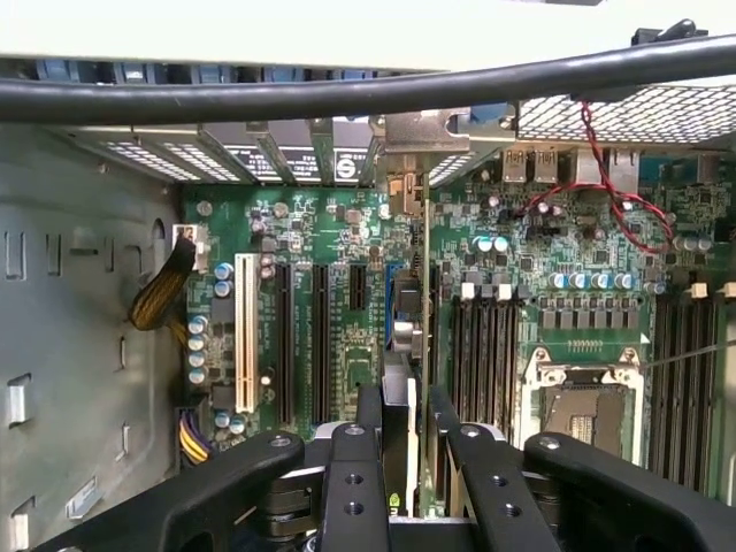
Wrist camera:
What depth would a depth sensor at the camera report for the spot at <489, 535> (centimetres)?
Approx. 7.0 cm.
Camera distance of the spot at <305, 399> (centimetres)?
Approx. 25.8 cm.
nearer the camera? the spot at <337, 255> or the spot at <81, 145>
The spot at <81, 145>.
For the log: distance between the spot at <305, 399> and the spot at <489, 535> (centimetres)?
Approx. 19.8 cm.
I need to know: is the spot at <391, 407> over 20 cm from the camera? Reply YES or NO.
NO.
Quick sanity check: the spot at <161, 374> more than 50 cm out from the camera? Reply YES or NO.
NO.
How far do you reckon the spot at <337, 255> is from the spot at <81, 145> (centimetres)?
Approx. 13.5 cm.
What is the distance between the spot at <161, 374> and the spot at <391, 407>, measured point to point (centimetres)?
Approx. 15.5 cm.
